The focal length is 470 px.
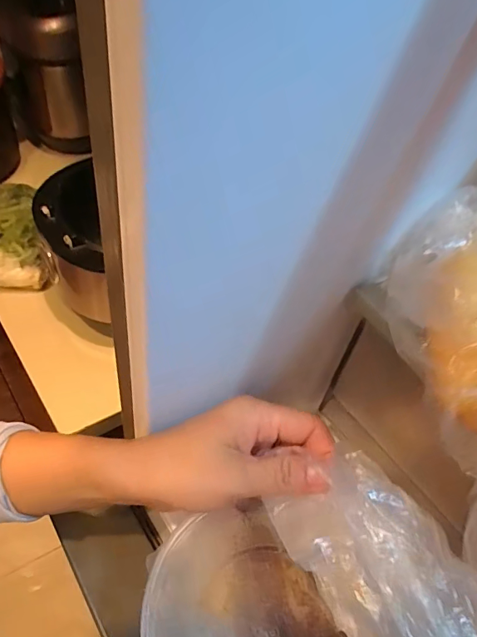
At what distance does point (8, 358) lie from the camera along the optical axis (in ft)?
2.81

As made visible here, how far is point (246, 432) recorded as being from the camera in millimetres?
246

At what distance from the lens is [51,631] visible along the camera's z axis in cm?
106.2

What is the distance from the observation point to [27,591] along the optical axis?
1.13 meters

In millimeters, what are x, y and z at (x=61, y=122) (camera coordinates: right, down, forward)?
(-413, -429, 1099)

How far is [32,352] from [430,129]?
2.173ft

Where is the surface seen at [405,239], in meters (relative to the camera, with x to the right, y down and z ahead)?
(0.073, -0.032, 0.249)

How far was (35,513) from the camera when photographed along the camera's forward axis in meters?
0.26

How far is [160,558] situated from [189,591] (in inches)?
0.94

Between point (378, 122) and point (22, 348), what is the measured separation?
2.216 feet

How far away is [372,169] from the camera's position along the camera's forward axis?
0.21m

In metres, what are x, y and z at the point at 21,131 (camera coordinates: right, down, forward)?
(-0.546, -0.446, 1.169)

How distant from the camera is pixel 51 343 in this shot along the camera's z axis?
2.363 feet

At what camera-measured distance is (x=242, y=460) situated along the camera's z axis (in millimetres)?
234

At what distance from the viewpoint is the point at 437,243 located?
9.53 inches

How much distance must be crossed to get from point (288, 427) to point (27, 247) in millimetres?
678

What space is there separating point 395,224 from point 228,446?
0.424 feet
